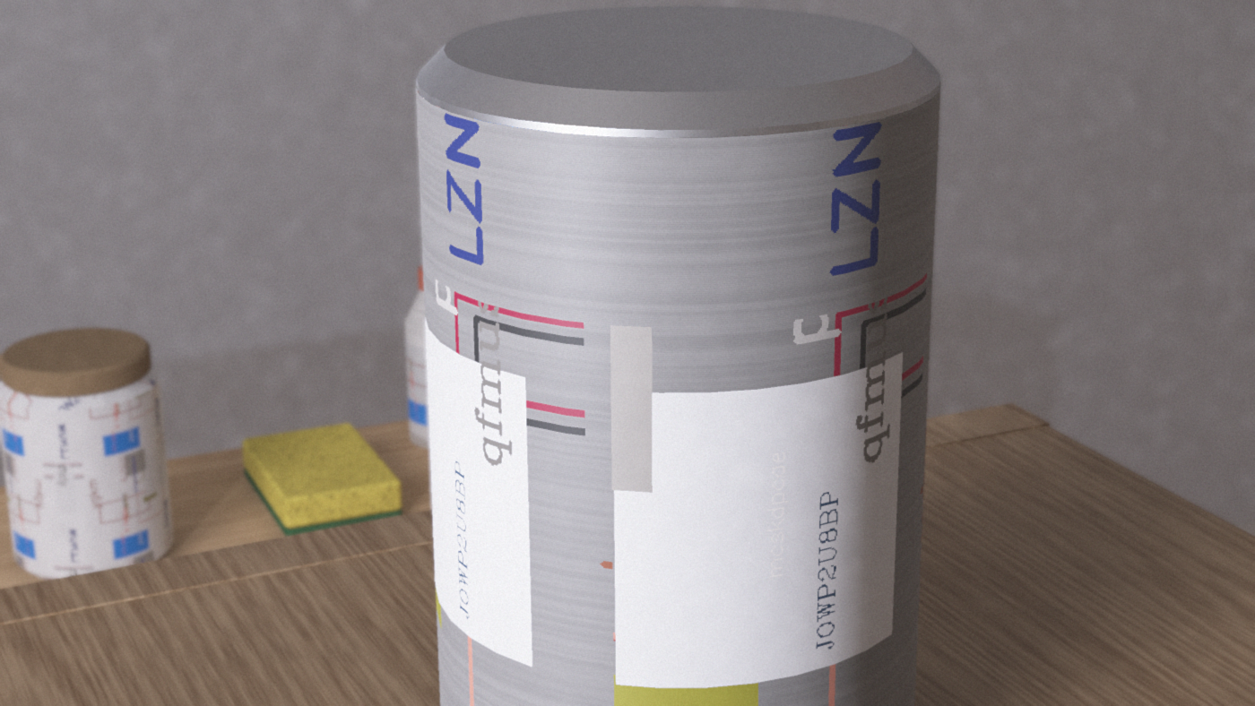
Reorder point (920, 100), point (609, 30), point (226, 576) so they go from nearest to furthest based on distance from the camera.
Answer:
point (920, 100), point (609, 30), point (226, 576)

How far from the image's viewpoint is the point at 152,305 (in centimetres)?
251.0

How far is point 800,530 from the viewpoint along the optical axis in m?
0.281

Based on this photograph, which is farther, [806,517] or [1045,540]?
[1045,540]

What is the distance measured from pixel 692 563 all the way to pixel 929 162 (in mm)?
64

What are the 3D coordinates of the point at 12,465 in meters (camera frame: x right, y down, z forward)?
(-0.342, 0.063, 1.154)

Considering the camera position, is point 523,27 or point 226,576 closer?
point 523,27

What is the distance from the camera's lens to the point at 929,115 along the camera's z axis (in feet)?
0.920

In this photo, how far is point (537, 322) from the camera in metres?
0.273

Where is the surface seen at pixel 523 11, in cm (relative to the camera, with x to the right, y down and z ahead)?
(-13.1, -42.9, 260.4)

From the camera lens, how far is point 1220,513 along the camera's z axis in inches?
133.17

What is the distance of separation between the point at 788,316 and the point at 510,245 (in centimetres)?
3.8

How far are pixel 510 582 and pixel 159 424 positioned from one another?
921mm

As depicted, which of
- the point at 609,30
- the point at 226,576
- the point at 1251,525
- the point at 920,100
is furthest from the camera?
the point at 1251,525

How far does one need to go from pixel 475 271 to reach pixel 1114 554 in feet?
0.550

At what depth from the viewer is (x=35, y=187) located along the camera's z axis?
7.903ft

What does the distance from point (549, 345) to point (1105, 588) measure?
0.492 feet

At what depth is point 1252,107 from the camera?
10.365 feet

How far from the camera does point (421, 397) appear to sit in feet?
4.438

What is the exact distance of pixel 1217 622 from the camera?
0.365 metres

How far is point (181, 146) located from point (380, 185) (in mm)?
257

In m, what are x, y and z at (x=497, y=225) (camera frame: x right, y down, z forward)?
(-0.017, -0.017, 0.273)

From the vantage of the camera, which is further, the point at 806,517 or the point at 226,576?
the point at 226,576
